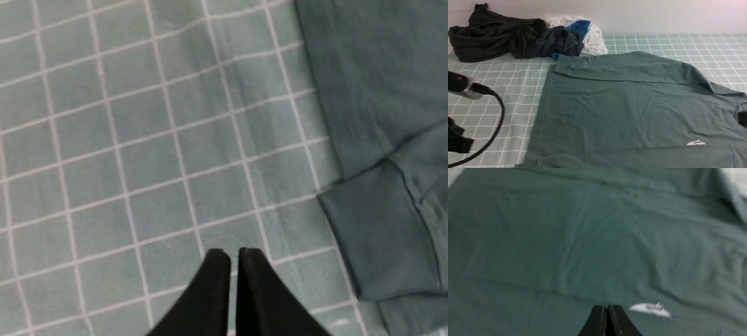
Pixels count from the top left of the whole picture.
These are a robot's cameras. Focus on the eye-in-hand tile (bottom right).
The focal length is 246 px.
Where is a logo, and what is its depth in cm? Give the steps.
Position in the image: (650, 309)
Edge pixels: (634, 304), (668, 311)
Apparent span = √((668 − 634)² + (311 − 304)²) = 35 px
Real span ≈ 4.6 cm
Distance = focal length × real span ÷ apparent span = 246 × 4.6 ÷ 35 = 32.3 cm
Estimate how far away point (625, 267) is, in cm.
37.3
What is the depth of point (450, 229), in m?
0.457
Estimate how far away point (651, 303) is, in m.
0.342
